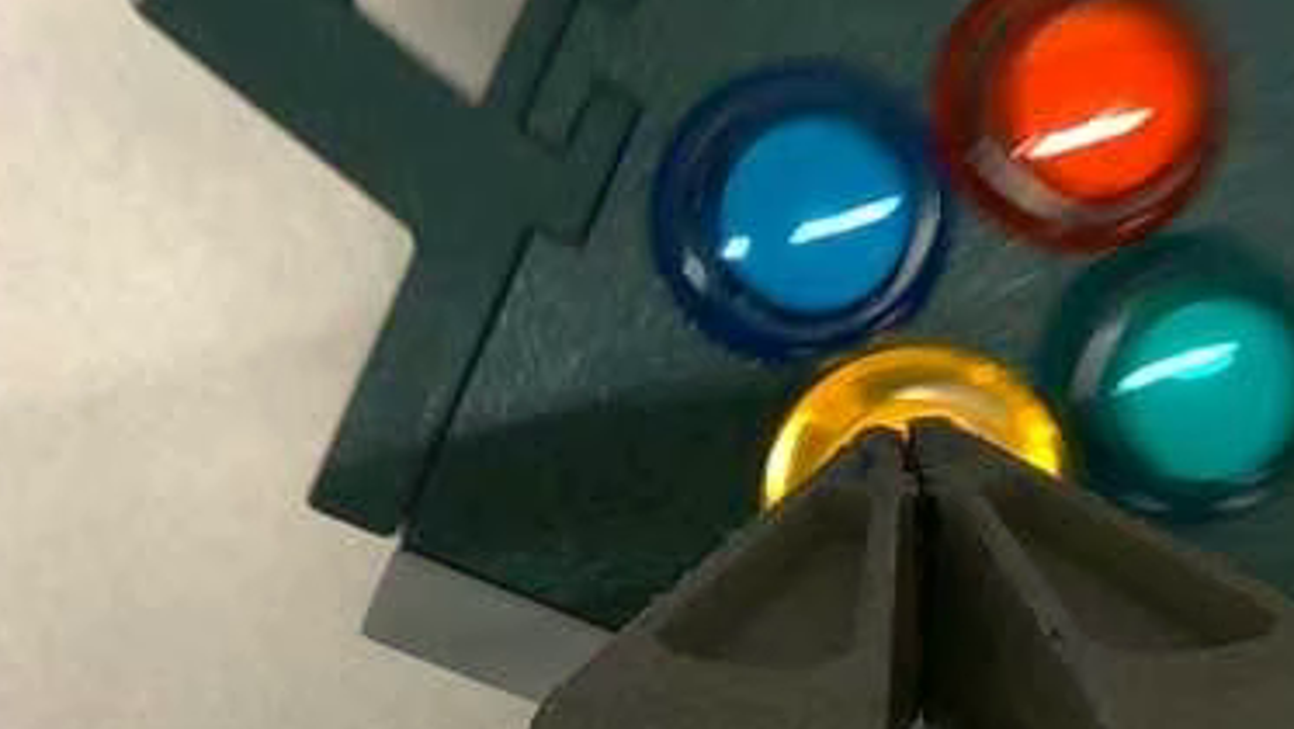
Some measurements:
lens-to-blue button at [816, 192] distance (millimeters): 159
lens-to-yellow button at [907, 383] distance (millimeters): 164
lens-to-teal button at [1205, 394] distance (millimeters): 164
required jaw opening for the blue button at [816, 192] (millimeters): 21
